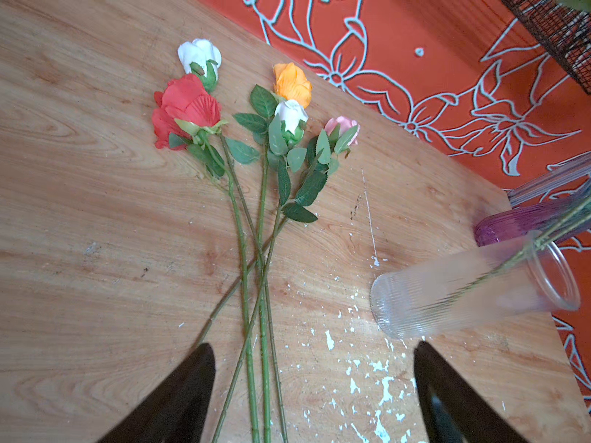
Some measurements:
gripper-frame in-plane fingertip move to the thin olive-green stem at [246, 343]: 0.06 m left, then 0.13 m down
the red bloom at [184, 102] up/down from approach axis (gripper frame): 0.07 m up
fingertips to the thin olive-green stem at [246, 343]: 0.18 m
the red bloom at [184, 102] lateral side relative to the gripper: Left
